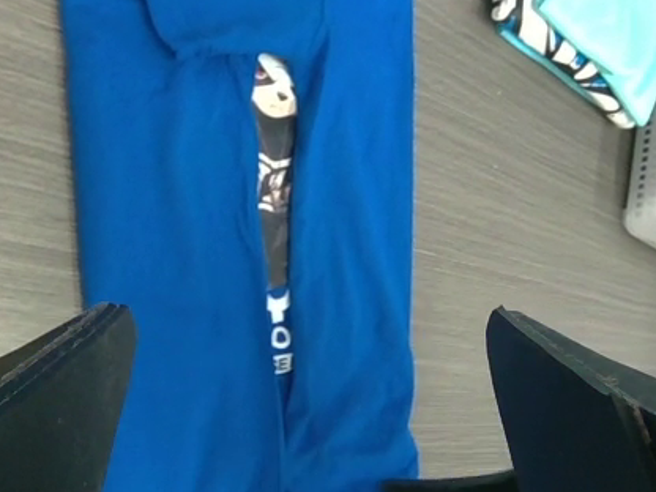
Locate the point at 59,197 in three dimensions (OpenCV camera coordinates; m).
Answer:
(-0.130, -0.023, 0.296)

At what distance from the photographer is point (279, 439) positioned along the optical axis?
0.373m

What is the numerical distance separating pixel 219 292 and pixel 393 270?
0.139 m

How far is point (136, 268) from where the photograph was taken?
0.316 m

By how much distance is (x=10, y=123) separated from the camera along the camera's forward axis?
0.924 ft

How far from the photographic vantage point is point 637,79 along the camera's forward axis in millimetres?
596

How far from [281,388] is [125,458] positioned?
0.101 metres

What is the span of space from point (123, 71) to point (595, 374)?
0.915ft

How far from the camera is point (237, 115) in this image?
0.354 metres

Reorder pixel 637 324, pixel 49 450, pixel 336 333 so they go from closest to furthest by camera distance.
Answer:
1. pixel 49 450
2. pixel 336 333
3. pixel 637 324

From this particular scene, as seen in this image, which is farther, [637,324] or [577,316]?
[637,324]

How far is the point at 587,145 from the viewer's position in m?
0.633

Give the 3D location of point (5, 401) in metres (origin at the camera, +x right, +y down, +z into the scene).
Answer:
(-0.046, 0.022, 0.087)

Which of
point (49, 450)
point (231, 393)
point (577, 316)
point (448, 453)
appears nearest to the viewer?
point (49, 450)

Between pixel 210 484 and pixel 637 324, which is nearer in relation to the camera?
pixel 210 484

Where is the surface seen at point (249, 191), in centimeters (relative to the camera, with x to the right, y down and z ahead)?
(-4.5, -3.2, 35.9)

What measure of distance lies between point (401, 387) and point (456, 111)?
0.220 meters

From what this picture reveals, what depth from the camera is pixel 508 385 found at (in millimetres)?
134

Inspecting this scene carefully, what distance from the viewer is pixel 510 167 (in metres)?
0.543

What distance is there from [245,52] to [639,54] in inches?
16.68

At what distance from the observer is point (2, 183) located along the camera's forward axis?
0.919 feet

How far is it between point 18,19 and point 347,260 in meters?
0.231

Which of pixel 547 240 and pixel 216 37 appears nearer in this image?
pixel 216 37
